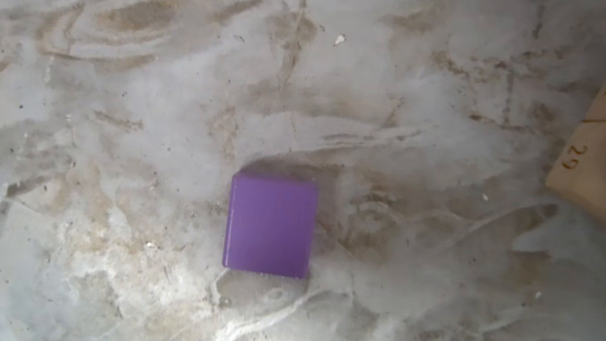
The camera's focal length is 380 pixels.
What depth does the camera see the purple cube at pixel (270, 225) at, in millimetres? 125 mm
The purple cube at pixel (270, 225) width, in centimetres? 3.0 cm
